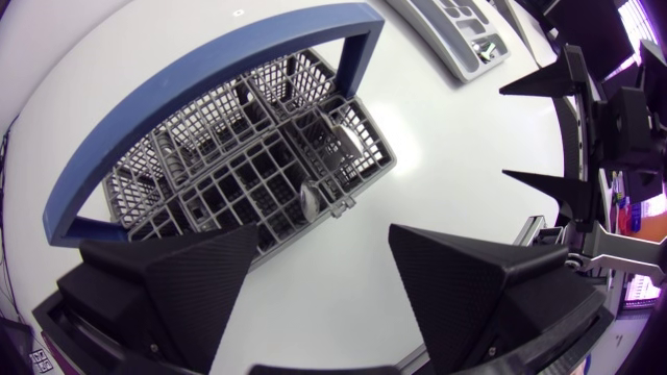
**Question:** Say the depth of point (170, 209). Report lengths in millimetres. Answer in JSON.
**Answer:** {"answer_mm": 143}

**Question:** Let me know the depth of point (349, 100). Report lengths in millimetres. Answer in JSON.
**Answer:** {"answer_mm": 181}

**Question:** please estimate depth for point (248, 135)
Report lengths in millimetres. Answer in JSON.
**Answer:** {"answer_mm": 190}

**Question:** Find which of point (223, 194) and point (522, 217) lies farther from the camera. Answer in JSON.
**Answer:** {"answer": "point (522, 217)"}

